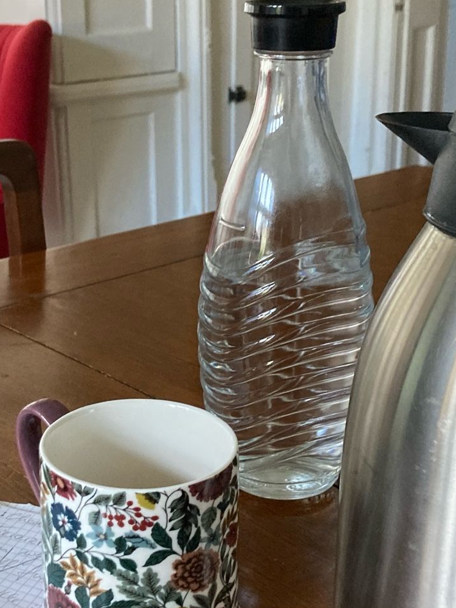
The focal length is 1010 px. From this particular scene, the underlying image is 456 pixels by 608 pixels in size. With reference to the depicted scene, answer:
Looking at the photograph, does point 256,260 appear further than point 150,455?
Yes

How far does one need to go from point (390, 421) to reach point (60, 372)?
0.44 metres

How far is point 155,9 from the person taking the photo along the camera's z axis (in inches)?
112

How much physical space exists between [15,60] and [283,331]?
1859mm

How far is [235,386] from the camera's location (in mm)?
669

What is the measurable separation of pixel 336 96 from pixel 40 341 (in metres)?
2.74

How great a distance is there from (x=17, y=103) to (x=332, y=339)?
184 cm

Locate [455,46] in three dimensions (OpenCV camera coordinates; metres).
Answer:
(0.95, -1.08, 4.36)

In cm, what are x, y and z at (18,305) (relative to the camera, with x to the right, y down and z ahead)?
(-20, 0, 96)

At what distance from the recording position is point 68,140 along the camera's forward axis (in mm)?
2746

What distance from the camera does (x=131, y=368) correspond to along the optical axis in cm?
81

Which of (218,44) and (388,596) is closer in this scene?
(388,596)

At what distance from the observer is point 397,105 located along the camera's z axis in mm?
3560

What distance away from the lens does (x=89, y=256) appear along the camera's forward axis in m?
1.11

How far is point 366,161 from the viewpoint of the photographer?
3.54m

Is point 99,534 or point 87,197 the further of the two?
point 87,197

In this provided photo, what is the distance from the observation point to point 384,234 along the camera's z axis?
46.4 inches

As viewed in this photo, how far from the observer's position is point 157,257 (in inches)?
43.9

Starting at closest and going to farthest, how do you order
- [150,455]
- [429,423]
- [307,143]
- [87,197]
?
1. [429,423]
2. [150,455]
3. [307,143]
4. [87,197]

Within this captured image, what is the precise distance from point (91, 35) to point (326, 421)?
226 cm

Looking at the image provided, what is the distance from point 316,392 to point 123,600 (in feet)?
0.82

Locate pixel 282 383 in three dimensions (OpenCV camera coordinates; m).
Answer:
(0.03, 0.05, 0.65)

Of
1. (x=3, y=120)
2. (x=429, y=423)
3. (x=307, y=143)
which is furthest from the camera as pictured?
(x=3, y=120)
